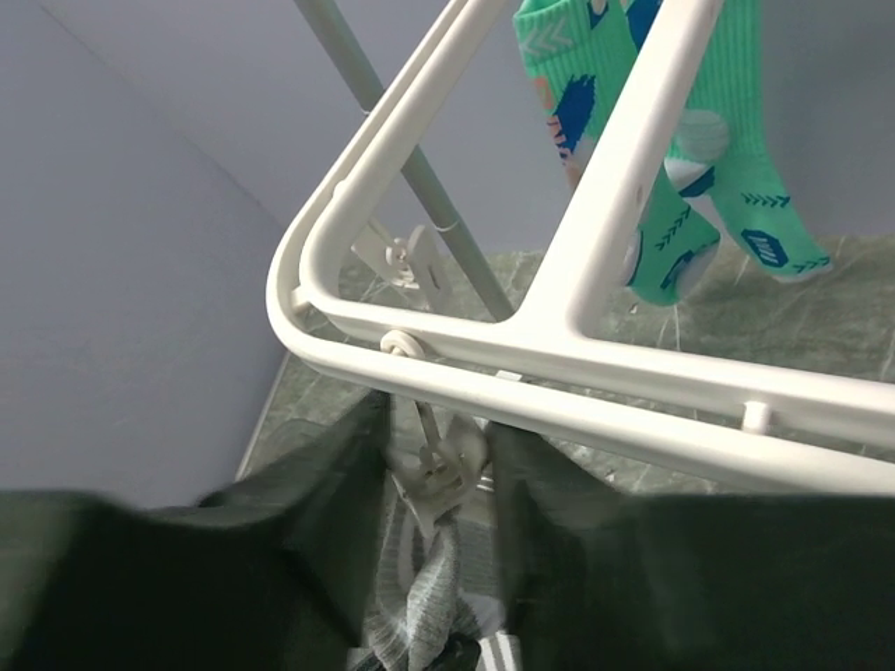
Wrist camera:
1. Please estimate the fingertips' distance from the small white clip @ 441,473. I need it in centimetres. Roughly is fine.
Around 2 centimeters, I'd say.
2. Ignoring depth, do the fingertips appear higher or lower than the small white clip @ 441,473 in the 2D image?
The fingertips are higher in the 2D image.
